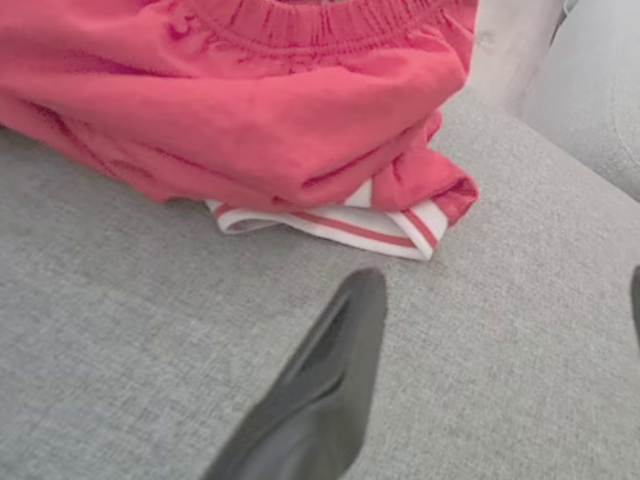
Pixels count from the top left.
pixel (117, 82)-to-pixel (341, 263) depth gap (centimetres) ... 4.5
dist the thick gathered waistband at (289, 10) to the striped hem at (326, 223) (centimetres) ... 7.3
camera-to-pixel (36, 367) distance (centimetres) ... 17.8
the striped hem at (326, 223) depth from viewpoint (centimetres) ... 23.6
